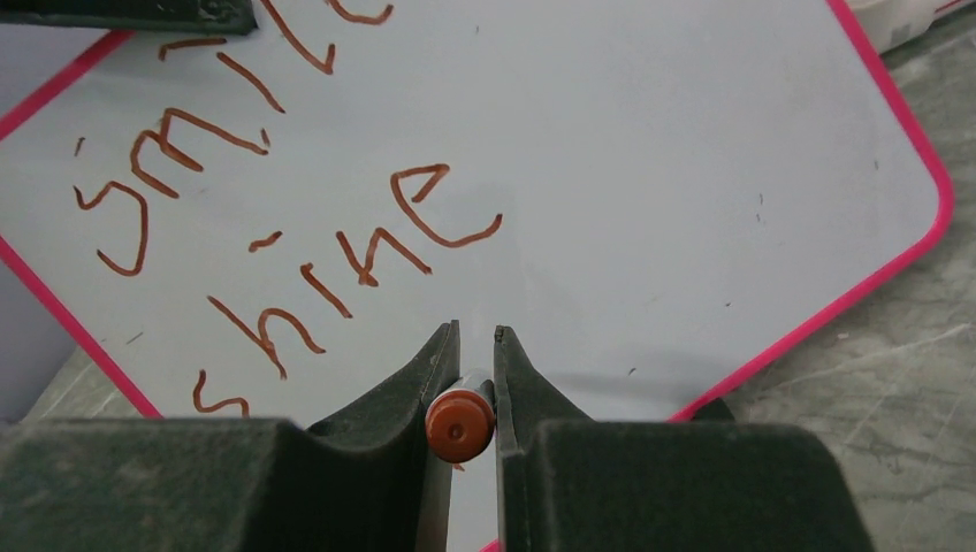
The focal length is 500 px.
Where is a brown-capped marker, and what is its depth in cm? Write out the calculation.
Location: (460, 423)
Edges: (457, 381), (463, 465)
Span in pixels = √((463 − 457)² + (465 − 381)²) = 84 px
Actual span ≈ 1.4 cm
Depth = focal length × actual span / span in pixels = 500 × 1.4 / 84 = 8.3 cm
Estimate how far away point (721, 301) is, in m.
0.220
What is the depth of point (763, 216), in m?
0.218
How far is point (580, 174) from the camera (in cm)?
21.4
